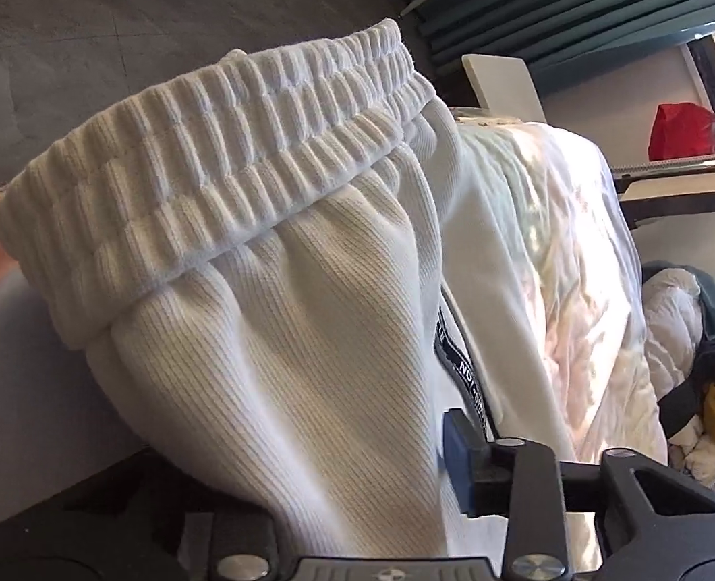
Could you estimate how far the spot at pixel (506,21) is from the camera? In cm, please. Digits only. 147.3
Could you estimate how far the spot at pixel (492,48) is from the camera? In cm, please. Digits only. 151.7
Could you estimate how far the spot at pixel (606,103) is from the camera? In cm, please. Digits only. 144.3
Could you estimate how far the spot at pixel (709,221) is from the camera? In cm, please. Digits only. 134.2
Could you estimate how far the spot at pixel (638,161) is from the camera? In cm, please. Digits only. 142.4
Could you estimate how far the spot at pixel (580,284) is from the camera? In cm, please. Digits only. 51.1
